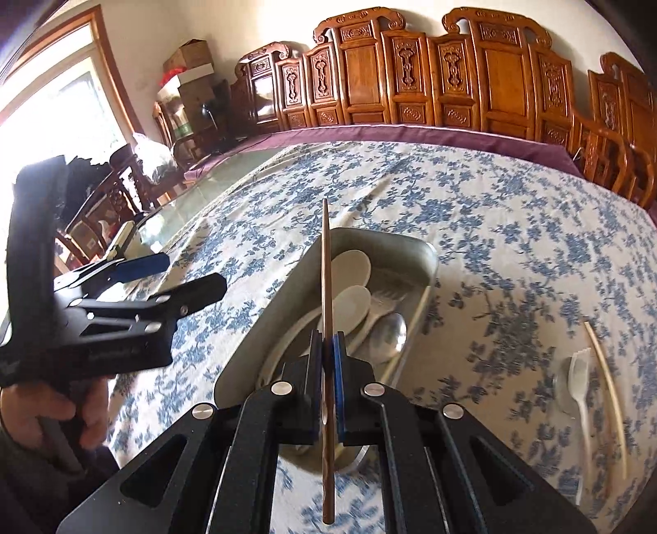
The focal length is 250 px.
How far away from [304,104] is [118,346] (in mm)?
1555

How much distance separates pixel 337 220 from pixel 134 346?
0.320 m

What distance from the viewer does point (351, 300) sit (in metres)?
0.238

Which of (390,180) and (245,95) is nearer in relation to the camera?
(390,180)

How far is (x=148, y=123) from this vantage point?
53.29 inches

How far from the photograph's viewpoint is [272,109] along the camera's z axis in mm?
1367

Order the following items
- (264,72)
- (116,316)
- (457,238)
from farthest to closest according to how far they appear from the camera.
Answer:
1. (264,72)
2. (457,238)
3. (116,316)

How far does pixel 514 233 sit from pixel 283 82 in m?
1.570

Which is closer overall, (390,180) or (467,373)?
(467,373)

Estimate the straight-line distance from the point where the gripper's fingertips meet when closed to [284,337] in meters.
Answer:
0.105

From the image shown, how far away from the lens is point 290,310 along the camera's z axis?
0.236 m

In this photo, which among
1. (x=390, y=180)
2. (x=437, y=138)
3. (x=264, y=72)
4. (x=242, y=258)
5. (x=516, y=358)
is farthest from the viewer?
(x=264, y=72)

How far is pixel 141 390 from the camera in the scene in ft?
0.774

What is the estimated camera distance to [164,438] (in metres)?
0.050

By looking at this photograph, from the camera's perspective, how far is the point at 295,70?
1.120 m

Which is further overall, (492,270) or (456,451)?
(492,270)

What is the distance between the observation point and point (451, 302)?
230 mm

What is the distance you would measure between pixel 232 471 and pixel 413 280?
0.237 metres

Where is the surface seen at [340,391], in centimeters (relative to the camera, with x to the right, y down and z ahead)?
(0.5, 3.8, 7.9)

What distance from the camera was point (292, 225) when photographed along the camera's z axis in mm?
384

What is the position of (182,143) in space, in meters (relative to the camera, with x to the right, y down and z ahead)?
(-0.963, -0.891, 1.305)

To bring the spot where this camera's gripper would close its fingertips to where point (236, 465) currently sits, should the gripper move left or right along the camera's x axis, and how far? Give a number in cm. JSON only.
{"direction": "left", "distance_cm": 2.3}

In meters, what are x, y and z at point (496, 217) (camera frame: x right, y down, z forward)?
(0.240, -0.085, 0.294)

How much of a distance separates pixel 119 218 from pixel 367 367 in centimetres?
127.7

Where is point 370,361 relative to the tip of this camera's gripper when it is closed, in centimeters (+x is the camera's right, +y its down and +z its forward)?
(3.7, 3.7, 8.1)

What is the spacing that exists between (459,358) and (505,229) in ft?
0.663

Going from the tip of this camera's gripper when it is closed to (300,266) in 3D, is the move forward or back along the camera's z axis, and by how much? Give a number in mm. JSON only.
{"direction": "forward", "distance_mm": 111}
